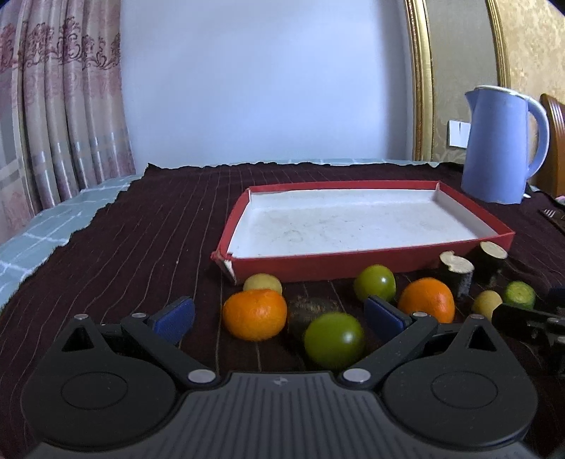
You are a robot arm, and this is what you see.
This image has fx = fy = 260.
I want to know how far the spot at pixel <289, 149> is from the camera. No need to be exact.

97cm.

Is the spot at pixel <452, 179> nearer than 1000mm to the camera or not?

Yep.

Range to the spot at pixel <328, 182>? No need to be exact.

38cm.

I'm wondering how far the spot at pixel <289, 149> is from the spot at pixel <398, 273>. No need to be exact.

83cm.

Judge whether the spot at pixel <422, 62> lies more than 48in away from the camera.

Nope.

